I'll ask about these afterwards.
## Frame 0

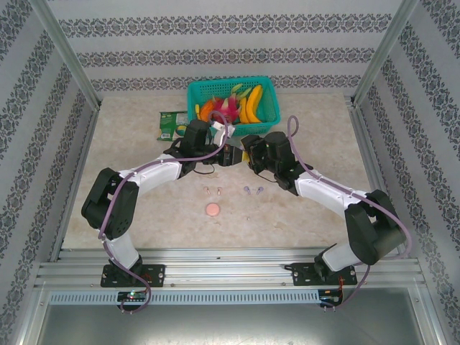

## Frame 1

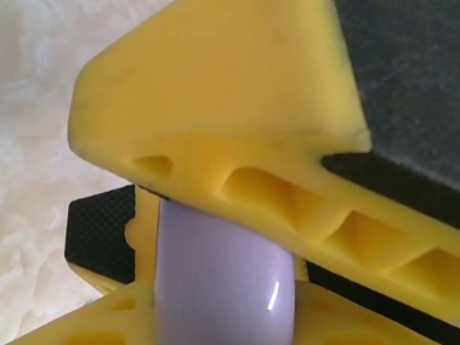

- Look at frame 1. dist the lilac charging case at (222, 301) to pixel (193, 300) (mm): 4
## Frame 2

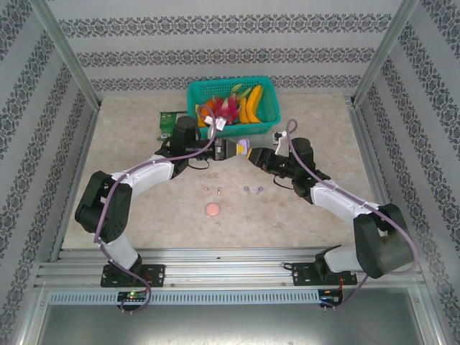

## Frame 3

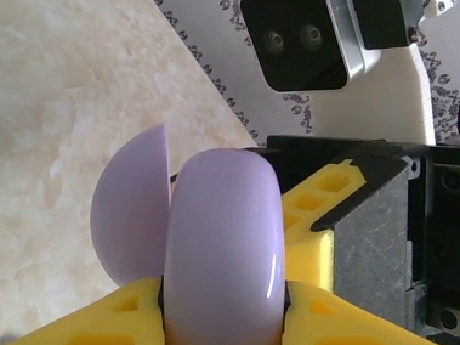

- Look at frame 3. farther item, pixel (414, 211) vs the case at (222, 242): pixel (414, 211)
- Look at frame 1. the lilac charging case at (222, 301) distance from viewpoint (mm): 65
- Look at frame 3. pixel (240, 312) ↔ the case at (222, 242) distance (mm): 11
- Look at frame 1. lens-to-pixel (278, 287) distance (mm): 66
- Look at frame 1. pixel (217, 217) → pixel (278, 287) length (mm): 13
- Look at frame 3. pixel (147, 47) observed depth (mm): 518
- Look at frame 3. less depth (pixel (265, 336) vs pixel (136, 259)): pixel (265, 336)
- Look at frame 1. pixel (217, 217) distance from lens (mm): 66
